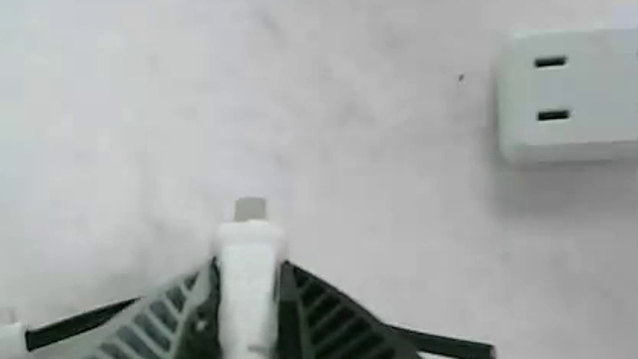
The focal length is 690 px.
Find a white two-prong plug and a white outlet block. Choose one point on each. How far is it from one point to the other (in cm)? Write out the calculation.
White two-prong plug: pixel (247, 240), depth ≈ 13.5 cm
White outlet block: pixel (621, 90), depth ≈ 15.3 cm
Offset across the image ≈ 8.7 cm
Depth offset = 15.3 - 13.5 = 1.8 cm
Straight-line distance = √(offset across the image² + depth offset²) = √(8.7² + 1.8²) = 8.9 cm
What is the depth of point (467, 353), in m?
0.157
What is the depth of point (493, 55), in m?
0.159
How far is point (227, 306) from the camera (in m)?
0.126
